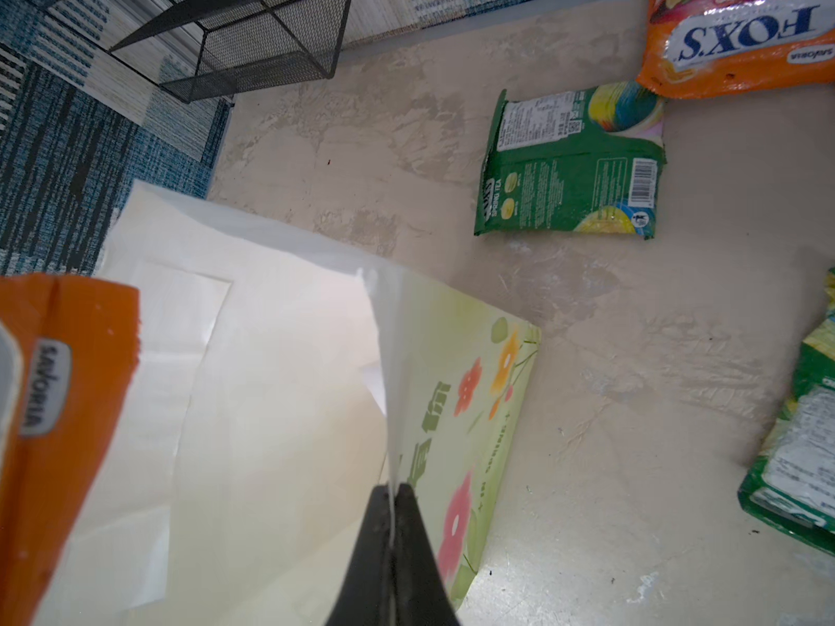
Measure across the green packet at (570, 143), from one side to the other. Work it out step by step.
Actual size ≈ 12.1 cm
Opposite edges: (569, 231), (572, 91)
Size in pixels = √((572 - 569)² + (231 - 91)²) = 140 px
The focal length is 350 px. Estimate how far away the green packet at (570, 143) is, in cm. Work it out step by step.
Distance from the camera = focal length × actual size / size in pixels = 350 × 12.1 / 140 = 30.2 cm
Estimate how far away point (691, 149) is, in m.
0.29
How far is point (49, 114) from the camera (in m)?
0.52
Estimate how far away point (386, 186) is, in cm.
43.9
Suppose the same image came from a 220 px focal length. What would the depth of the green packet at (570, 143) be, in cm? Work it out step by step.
Distance from the camera = focal length × actual size / size in pixels = 220 × 12.1 / 140 = 19.0 cm
